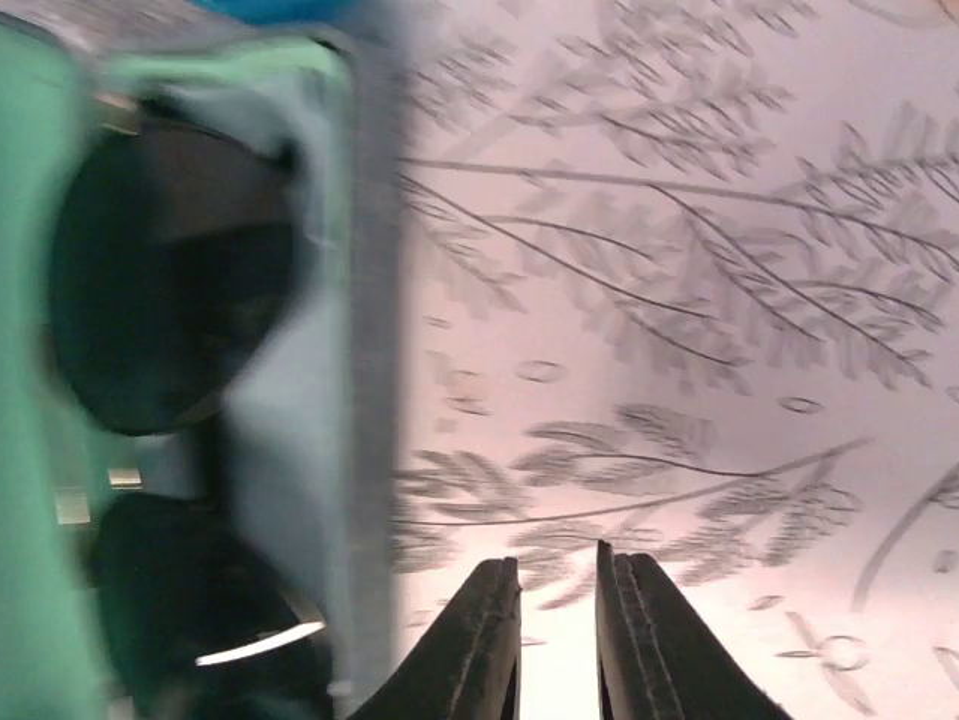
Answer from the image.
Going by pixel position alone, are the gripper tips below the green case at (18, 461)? yes
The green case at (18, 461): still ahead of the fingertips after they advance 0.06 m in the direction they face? no
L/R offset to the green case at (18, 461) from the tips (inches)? left by 4.6
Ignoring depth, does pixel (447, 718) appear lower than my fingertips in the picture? yes
